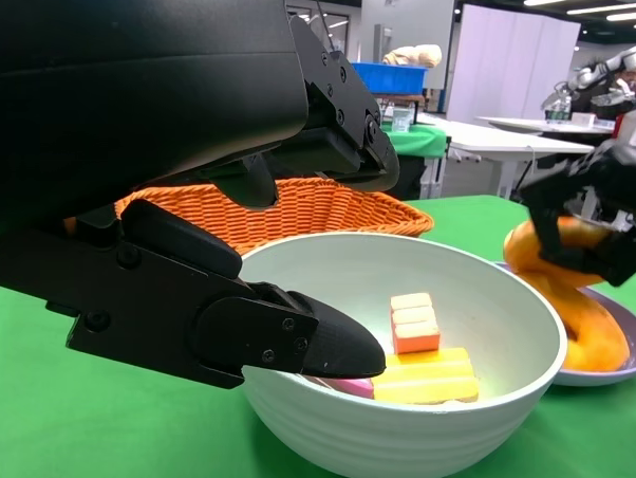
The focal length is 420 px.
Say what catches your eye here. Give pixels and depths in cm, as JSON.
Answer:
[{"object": "bowl", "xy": [480, 307], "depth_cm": 31.0}]

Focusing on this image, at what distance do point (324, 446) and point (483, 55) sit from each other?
14.754 ft

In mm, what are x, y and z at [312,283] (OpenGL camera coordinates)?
(-5, -37, -339)

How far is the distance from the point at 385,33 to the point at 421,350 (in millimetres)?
1475

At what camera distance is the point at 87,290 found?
0.09 metres

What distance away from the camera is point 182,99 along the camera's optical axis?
76 mm

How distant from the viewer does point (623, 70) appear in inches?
91.07

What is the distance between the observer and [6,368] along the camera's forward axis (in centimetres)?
30.3

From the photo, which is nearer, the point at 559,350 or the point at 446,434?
the point at 446,434

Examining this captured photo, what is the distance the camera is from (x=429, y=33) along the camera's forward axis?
137.9cm

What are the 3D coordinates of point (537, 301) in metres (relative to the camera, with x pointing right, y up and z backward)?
(0.139, -0.040, -0.261)

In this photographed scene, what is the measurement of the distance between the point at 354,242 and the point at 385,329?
0.249 feet

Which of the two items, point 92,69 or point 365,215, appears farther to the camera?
point 365,215

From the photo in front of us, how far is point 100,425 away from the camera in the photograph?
0.26 meters

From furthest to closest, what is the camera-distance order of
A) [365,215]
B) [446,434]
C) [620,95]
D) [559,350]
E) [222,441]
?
[620,95]
[365,215]
[222,441]
[559,350]
[446,434]

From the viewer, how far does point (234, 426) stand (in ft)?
0.89

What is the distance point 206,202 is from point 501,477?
381 mm

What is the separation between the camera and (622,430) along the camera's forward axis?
0.29 m
